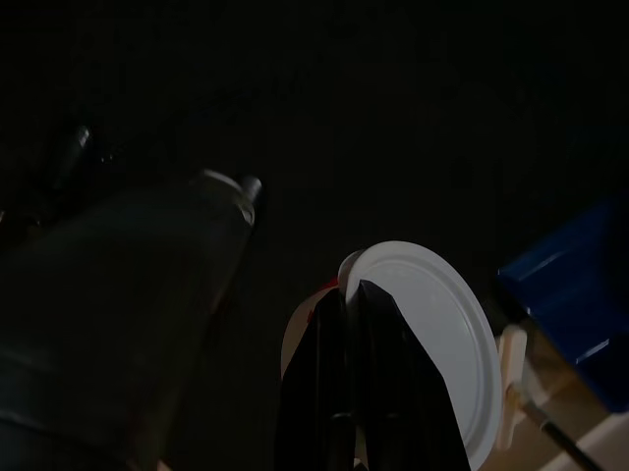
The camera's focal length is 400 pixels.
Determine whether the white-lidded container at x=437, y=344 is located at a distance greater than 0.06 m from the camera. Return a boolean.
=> true
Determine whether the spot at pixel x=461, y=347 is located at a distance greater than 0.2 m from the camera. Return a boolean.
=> false
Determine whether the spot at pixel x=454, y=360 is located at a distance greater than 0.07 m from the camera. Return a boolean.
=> true
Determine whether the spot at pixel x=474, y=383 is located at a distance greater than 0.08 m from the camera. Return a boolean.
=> true
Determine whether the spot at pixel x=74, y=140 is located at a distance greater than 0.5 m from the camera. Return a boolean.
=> true
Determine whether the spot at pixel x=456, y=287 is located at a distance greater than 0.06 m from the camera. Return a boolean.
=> true
